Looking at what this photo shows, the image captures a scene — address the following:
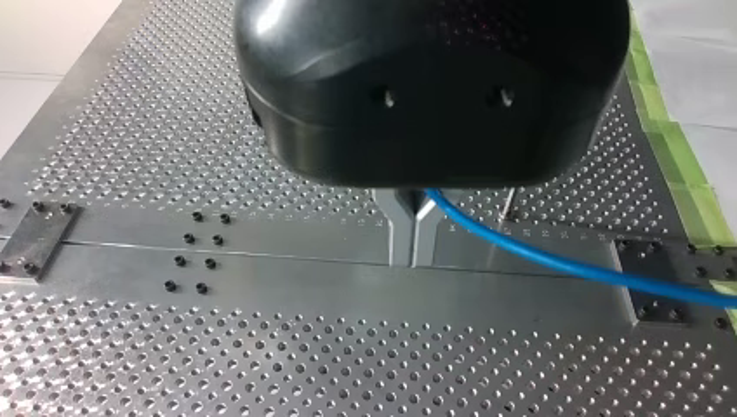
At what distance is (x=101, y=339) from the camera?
0.477 metres

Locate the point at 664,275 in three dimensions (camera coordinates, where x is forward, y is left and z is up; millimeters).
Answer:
(537, -294, -51)

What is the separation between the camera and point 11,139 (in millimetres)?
650

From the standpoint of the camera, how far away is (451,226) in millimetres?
575

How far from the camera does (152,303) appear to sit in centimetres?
50.3

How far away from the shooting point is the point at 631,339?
0.491m

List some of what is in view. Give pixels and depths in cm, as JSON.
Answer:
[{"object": "perforated silver metal table", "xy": [131, 365], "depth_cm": 46.4}, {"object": "bright green tape strip", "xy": [671, 143], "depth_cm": 67.2}]

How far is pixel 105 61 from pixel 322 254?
48.0 cm

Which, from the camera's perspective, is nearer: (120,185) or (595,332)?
(595,332)

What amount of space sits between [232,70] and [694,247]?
2.054 ft

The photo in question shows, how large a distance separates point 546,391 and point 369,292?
7.15 inches

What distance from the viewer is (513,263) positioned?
1.787 ft

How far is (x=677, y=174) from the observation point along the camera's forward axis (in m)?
0.636

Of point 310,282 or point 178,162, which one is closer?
point 310,282

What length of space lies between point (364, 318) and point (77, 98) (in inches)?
19.99

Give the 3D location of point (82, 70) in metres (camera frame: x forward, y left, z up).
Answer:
(0.747, 0.411, 0.218)

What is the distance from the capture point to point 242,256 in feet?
1.776

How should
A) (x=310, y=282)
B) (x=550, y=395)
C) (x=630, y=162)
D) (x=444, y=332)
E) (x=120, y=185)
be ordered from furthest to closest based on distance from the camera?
1. (x=630, y=162)
2. (x=120, y=185)
3. (x=310, y=282)
4. (x=444, y=332)
5. (x=550, y=395)
